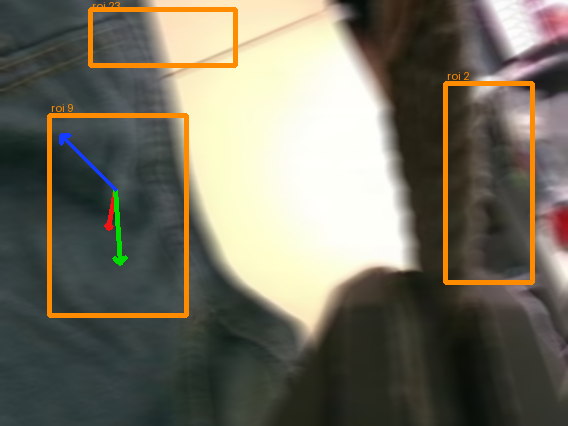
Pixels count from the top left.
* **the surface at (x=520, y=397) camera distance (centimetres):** 6
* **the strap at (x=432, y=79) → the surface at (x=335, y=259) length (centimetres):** 37
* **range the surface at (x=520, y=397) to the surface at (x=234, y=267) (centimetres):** 30
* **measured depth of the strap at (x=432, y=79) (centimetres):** 8
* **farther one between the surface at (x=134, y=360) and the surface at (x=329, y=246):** surface at (x=329, y=246)
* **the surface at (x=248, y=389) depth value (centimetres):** 28
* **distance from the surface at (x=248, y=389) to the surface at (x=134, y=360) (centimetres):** 5
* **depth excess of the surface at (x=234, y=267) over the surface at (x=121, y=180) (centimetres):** 7
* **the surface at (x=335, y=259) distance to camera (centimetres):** 45
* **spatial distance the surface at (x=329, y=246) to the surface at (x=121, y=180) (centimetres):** 19
